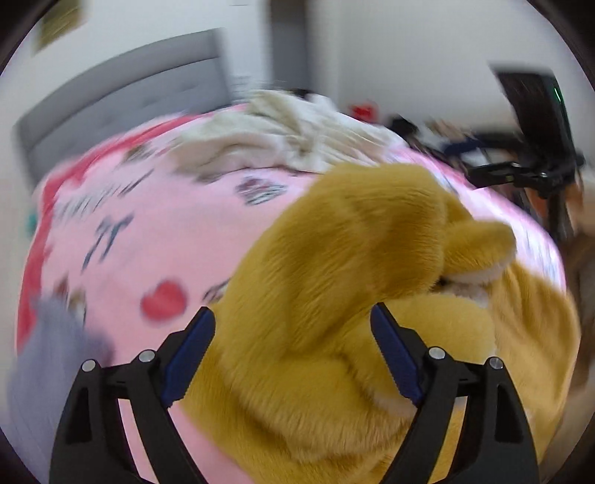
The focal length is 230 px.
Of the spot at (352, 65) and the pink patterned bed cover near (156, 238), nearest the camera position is the pink patterned bed cover near (156, 238).
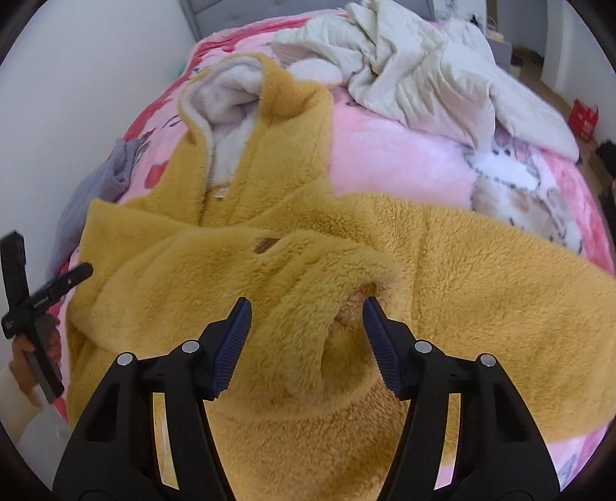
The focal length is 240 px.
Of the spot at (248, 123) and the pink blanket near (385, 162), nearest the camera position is the pink blanket near (385, 162).
